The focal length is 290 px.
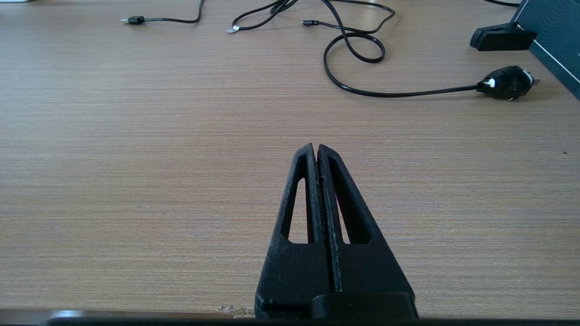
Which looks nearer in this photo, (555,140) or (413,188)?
(413,188)

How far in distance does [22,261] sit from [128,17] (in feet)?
1.28

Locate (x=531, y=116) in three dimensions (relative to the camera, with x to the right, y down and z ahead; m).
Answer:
(0.234, -0.047, 0.284)

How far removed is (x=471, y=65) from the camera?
0.34 m

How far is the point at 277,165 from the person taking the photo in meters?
0.25

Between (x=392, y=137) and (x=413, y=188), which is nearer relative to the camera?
(x=413, y=188)

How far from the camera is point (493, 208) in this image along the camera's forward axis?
0.22 metres

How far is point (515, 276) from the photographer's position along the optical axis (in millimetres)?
188

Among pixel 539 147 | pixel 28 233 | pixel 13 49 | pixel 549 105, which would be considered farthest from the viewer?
pixel 13 49

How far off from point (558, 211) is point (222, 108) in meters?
0.30

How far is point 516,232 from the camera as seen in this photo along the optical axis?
20.7 cm

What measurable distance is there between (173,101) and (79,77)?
138mm

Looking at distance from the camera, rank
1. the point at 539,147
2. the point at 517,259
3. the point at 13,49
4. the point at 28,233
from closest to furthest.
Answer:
the point at 517,259
the point at 28,233
the point at 539,147
the point at 13,49

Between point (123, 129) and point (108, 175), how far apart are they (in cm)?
5.9

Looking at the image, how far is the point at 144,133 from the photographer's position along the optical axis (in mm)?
285

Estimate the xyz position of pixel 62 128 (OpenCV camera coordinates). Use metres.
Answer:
(-0.231, -0.036, 0.293)

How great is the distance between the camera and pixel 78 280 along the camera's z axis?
19.6cm

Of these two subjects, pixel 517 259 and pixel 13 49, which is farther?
pixel 13 49

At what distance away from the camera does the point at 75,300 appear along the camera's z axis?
187 mm

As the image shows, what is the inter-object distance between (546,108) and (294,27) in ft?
1.02

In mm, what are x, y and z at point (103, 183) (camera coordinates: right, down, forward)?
(-160, 16, 247)

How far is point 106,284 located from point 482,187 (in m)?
0.29

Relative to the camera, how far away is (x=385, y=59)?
0.36 meters
